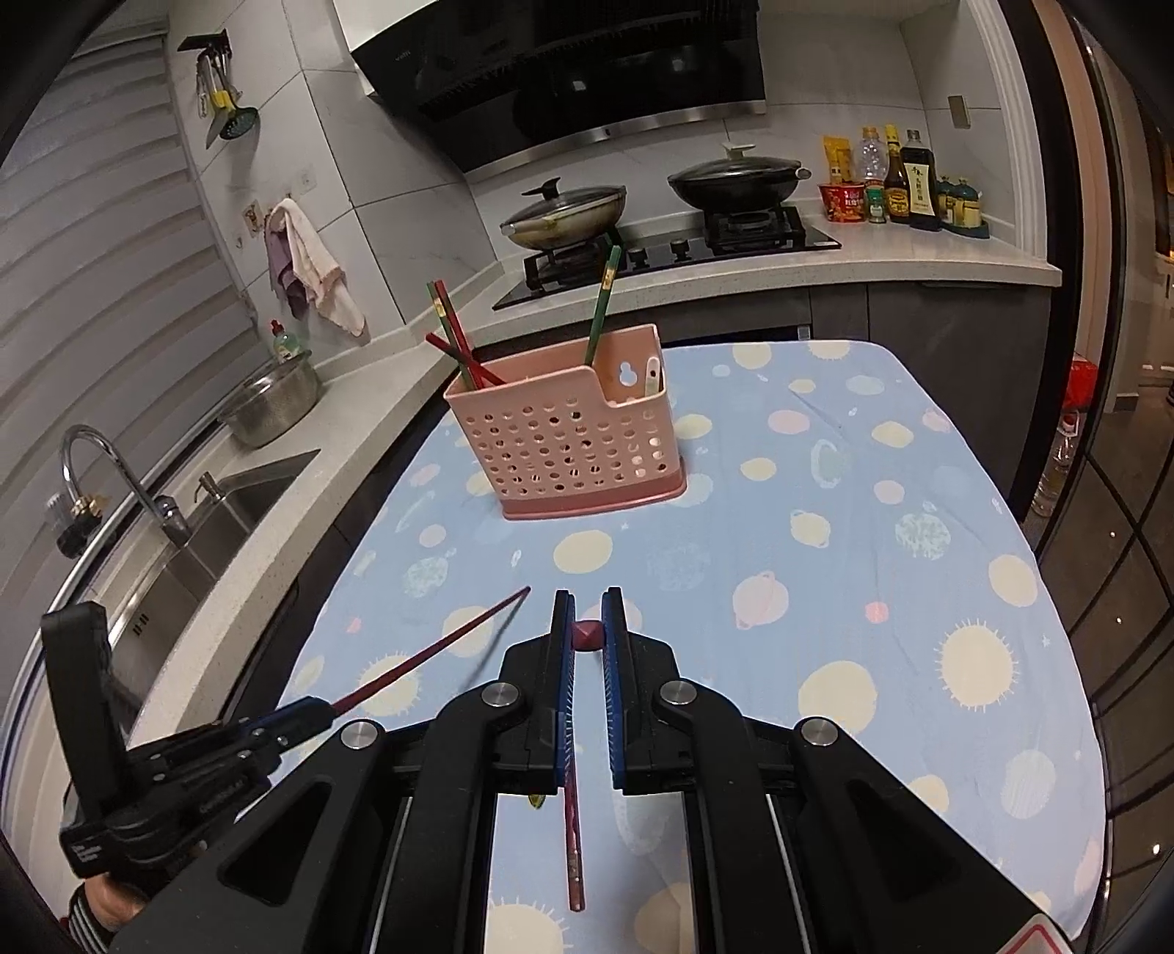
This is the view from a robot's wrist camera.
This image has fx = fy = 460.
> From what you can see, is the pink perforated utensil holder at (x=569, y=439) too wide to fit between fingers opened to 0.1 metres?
Yes
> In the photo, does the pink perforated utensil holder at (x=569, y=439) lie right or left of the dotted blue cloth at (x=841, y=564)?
Left
